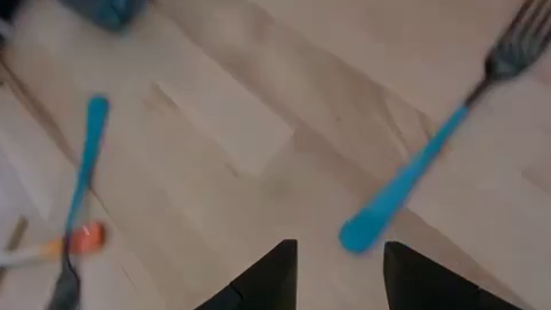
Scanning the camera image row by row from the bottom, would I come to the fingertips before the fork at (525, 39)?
Yes.
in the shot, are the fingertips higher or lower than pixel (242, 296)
Higher.
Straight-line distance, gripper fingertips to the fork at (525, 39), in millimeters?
165 mm.
